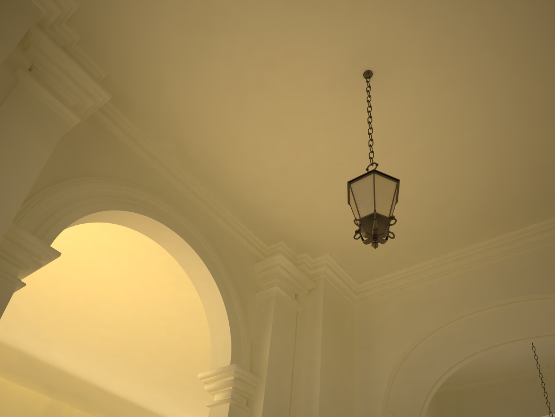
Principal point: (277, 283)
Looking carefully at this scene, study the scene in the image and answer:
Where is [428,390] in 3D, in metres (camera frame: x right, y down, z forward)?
(2.57, 1.79, 8.05)

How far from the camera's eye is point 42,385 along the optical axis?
13.8 m

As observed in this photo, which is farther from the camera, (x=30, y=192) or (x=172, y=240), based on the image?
(x=172, y=240)

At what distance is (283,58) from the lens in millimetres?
5221

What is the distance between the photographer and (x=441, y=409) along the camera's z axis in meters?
11.1

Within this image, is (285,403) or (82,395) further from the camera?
(82,395)

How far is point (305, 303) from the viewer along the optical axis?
304 inches

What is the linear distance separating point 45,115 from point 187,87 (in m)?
1.64

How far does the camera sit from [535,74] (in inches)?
201

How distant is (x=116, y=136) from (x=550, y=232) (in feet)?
19.9

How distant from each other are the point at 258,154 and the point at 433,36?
248 cm

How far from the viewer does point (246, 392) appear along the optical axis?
20.4 feet

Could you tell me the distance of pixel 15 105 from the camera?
14.8ft

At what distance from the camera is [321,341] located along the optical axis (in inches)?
281

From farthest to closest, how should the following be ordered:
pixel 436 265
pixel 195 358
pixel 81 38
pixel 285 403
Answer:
pixel 195 358
pixel 436 265
pixel 285 403
pixel 81 38

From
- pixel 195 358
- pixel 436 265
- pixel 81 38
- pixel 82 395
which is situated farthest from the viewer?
pixel 82 395

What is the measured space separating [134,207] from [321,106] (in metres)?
2.55

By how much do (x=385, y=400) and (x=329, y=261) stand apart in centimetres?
236

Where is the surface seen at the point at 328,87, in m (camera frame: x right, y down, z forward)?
(0.58, -2.26, 5.44)

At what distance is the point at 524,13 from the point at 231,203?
4.20 meters

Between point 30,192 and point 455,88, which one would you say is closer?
point 30,192

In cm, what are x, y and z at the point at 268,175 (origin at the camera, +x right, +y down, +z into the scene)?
(-13, -150, 658)

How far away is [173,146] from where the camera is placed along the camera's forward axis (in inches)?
249
